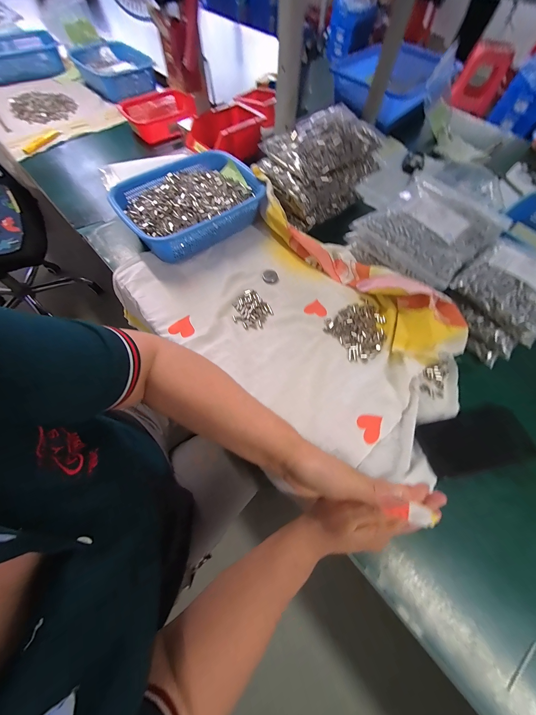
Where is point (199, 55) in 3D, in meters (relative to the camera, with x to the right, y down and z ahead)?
(-0.148, -0.654, 0.530)

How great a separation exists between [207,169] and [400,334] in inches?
21.88

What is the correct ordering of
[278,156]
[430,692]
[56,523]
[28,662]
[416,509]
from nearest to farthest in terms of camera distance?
[28,662] → [56,523] → [416,509] → [278,156] → [430,692]

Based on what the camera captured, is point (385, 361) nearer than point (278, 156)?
Yes

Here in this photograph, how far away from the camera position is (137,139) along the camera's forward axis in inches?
28.53

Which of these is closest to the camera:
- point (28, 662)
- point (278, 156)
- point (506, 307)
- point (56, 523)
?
point (28, 662)

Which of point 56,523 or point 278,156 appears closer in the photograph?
point 56,523

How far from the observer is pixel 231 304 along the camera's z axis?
45.8 centimetres

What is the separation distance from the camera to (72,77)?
35.33 inches

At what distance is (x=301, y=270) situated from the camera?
51.0 cm

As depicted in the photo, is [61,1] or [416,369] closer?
[416,369]

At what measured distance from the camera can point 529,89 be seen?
5.357 ft

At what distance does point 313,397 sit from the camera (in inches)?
15.28

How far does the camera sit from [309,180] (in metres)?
0.463

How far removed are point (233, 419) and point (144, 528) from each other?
0.177 m

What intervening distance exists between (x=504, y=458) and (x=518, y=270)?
290mm

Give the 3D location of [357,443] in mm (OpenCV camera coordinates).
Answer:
(133, 127, 362)

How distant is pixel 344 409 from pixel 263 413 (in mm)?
168

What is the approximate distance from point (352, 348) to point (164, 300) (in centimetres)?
35.7

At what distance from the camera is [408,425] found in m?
0.369

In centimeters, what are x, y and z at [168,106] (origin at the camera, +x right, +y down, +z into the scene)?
(-30.5, -77.4, 75.5)

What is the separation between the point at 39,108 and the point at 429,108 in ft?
3.978

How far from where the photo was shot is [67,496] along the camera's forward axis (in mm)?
210
